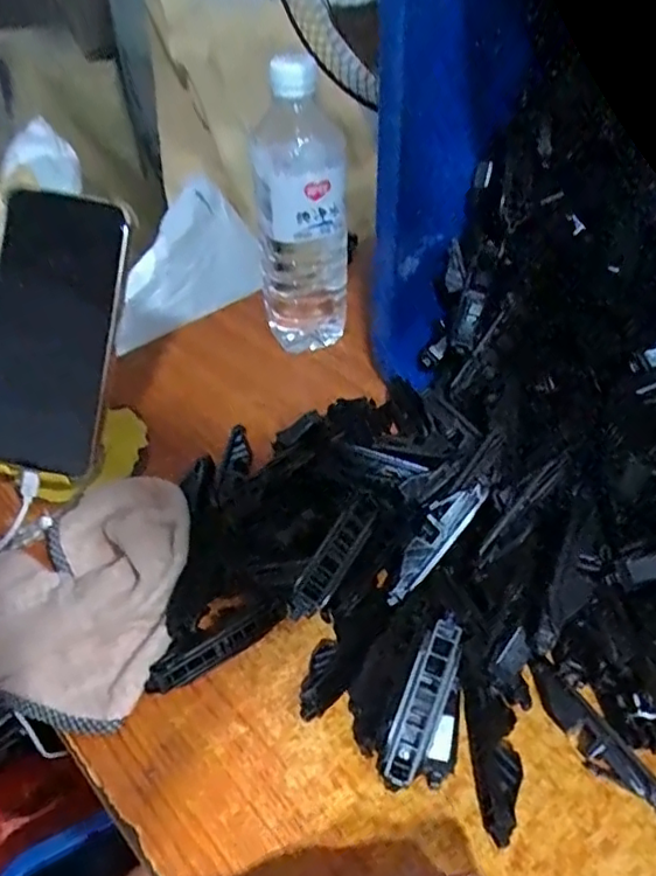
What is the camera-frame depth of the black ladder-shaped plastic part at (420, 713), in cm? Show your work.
Opposite edges: (451, 615), (431, 785)
Real size across the view ≈ 8.0 cm
Apparent size = √((451 - 431)² + (785 - 615)²) = 171 px
Focal length ≈ 670 px
Distance from the camera = focal length · real size / apparent size = 670 · 8.0 / 171 = 31.3 cm
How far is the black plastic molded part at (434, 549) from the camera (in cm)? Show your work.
Opposite edges: (481, 483), (388, 602)
Real size across the view ≈ 8.2 cm
Apparent size = √((481 - 388)² + (602 - 483)²) = 151 px
Distance from the camera = focal length · real size / apparent size = 670 · 8.2 / 151 = 36.4 cm
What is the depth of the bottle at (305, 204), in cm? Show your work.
Opposite edges: (293, 52), (305, 352)
Real size across the view ≈ 23.1 cm
Apparent size = √((305 - 293)² + (352 - 52)²) = 300 px
Distance from the camera = focal length · real size / apparent size = 670 · 23.1 / 300 = 51.6 cm
